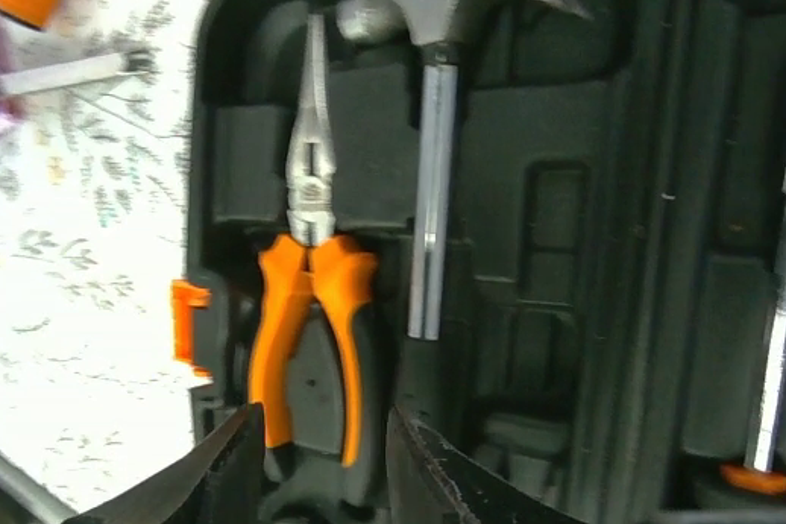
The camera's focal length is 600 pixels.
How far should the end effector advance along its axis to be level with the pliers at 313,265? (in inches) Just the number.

2.6

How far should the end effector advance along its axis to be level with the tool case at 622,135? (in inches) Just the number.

1.9

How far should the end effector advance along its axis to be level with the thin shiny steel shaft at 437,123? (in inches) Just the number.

2.9

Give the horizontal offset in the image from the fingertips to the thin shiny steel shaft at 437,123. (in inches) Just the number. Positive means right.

1.2

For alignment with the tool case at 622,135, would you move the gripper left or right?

right

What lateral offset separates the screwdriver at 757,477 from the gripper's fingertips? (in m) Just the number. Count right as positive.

0.107

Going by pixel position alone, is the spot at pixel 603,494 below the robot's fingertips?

yes

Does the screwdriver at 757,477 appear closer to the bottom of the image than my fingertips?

yes

